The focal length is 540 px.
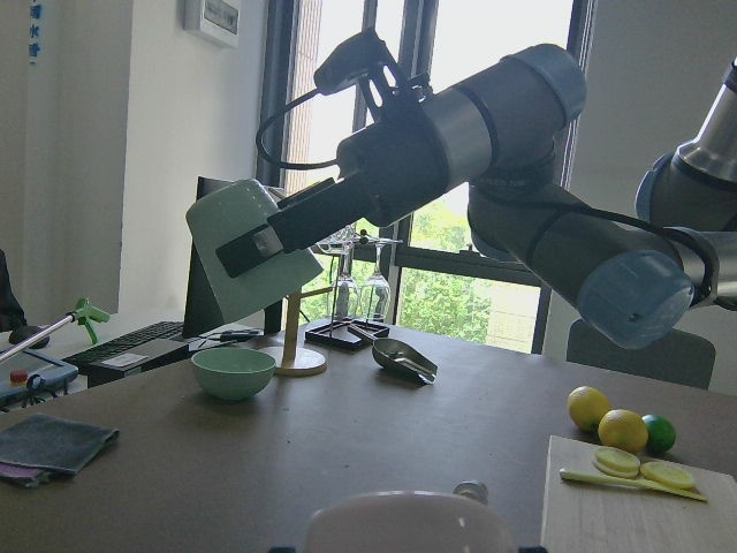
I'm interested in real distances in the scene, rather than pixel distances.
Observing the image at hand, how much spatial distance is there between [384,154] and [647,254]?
20.4cm

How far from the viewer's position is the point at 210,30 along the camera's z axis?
2317 mm

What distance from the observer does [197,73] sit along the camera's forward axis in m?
2.38

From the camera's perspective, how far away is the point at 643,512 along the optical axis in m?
0.62

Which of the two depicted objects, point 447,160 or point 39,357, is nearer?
point 447,160

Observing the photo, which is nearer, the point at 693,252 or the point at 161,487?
the point at 693,252

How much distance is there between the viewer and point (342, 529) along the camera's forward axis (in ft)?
0.52

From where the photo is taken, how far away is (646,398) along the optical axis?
1.08 m

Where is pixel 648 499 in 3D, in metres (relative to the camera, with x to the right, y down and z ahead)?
(0.343, 0.269, 0.654)

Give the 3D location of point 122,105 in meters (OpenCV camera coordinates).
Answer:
(-0.943, -0.667, 2.048)

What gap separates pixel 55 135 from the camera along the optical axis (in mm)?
2148

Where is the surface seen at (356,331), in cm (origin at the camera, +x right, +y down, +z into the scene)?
(-2.8, 11.4, 118.1)

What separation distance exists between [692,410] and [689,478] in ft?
1.29

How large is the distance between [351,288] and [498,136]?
0.94m

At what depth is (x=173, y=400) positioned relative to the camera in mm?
818

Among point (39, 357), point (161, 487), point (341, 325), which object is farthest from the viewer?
point (341, 325)

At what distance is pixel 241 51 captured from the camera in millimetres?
2648

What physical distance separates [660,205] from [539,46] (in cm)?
28.5

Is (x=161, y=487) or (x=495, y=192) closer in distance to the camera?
(x=495, y=192)

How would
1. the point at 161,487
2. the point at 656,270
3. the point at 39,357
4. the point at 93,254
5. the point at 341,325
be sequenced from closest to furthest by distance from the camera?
1. the point at 656,270
2. the point at 161,487
3. the point at 39,357
4. the point at 341,325
5. the point at 93,254

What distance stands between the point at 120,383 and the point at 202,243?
57.4 centimetres

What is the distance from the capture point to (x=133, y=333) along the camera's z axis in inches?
54.51

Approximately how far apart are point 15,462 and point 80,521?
0.435 feet
